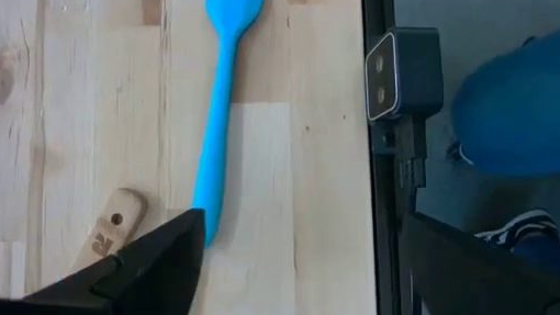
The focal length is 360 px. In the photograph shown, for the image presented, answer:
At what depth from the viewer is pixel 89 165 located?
0.237 meters

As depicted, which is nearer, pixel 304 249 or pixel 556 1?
pixel 304 249

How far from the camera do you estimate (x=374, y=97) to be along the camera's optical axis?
8.81 inches

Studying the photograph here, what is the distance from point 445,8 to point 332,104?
3.706ft

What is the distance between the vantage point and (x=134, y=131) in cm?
24.2

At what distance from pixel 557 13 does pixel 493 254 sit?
146.7 centimetres

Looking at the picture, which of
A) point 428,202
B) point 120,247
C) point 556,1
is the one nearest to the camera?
point 120,247

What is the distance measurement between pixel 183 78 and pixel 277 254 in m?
0.137

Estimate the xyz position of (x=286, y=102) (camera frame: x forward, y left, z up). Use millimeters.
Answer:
(248, -4, 38)

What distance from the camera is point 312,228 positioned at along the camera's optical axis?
237 millimetres

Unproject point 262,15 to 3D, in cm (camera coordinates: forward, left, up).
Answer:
(25.8, 1.2, 10.2)

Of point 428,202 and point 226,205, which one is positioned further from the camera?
point 428,202

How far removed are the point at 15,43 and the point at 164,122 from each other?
0.123 metres

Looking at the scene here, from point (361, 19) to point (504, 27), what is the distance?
45.54 inches

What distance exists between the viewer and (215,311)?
0.227m

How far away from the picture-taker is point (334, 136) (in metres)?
0.246

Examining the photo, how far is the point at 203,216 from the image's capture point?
0.106 meters

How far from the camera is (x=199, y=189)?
0.757 feet

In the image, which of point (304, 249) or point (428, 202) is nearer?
point (304, 249)

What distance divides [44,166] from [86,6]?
4.68 inches

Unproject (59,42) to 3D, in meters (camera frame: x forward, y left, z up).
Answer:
(0.250, 0.157, 0.082)

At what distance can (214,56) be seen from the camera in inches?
9.91

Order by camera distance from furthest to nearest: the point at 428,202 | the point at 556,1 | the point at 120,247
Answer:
the point at 556,1
the point at 428,202
the point at 120,247
